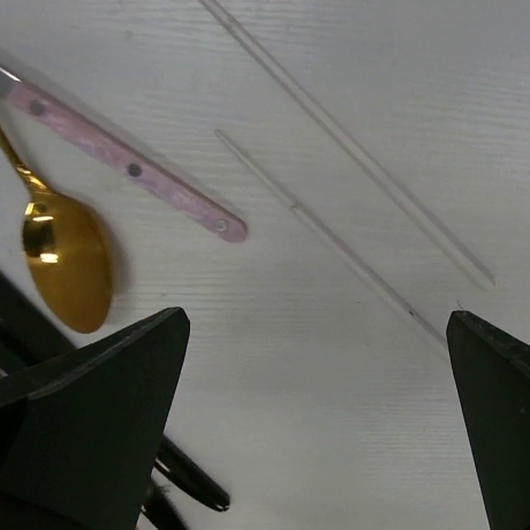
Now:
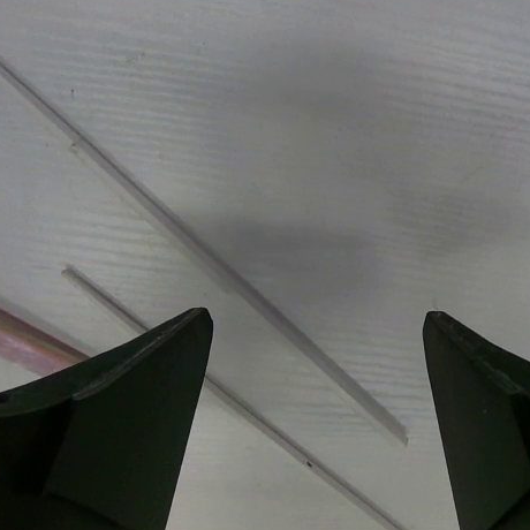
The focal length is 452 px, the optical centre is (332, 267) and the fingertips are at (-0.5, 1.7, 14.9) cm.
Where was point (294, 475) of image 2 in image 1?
[397, 328]
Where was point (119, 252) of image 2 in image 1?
[258, 118]
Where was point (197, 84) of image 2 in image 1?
out of view
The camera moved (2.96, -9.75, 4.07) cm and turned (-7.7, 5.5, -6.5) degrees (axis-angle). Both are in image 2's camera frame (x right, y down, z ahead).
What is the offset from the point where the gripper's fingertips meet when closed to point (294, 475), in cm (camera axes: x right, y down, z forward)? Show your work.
Match in image 1: (397, 328)
Lens distortion: small
Without the rotation = (397, 328) rotated by (7.7, -5.5, 6.5) degrees = (349, 271)
Shift in y = 271 - 475 = -204 px
Pixels from centre = 271 - 267 = 4 px
Depth = (focal length * move down - pixels from centre * move ahead) / shift = (452 * (-9.75) - 4 * 4.07) / (-204) = (-4407 - 16.28) / (-204) = -4423.28 / (-204) = 21.7 cm
Right of the camera = (x - centre x) * depth / focal length = (294 - 332) * 21.7 / 452 = -1.8 cm
Down from the camera = (y - centre y) * depth / focal length = (475 - 267) * 21.7 / 452 = 10.0 cm
Offset = (right, down, depth) - fingertips = (-1.8, 10.0, 21.7) - (-0.5, 1.7, 14.9) = (-1.3, 8.3, 6.8) cm
Between the fingers? no
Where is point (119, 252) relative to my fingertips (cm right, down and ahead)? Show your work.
Match in image 1: (258, 118)
Lens distortion: small
Without the rotation = (258, 118) rotated by (7.7, -5.5, 6.5) degrees = (229, 33)
Shift in y = 33 - 252 = -219 px
Pixels from centre = 33 - 267 = -234 px
Depth = (focal length * move down - pixels from centre * move ahead) / shift = (452 * (-9.75) - (-234) * 4.07) / (-219) = (-4407 - (-952.38)) / (-219) = -3454.62 / (-219) = 15.8 cm
Right of the camera = (x - centre x) * depth / focal length = (119 - 332) * 15.8 / 452 = -7.4 cm
Down from the camera = (y - centre y) * depth / focal length = (252 - 267) * 15.8 / 452 = -0.5 cm
Offset = (right, down, depth) - fingertips = (-7.4, -0.5, 15.8) - (-0.5, 1.7, 14.9) = (-6.9, -2.2, 0.9) cm
Between the fingers? no
